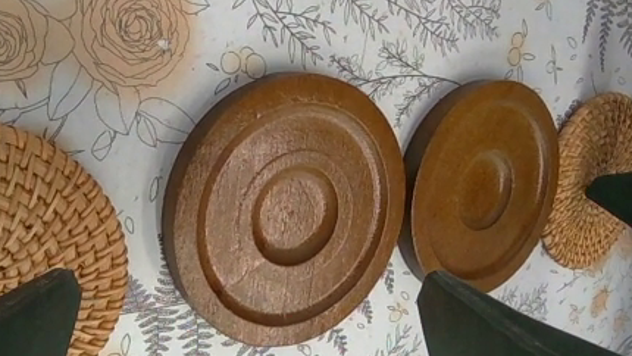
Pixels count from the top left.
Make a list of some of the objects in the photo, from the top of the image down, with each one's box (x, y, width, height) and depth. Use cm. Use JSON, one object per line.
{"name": "round wooden coaster", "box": [163, 74, 241, 272], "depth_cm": 22.5}
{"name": "round wooden coaster", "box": [401, 81, 156, 210], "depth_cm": 28.3}

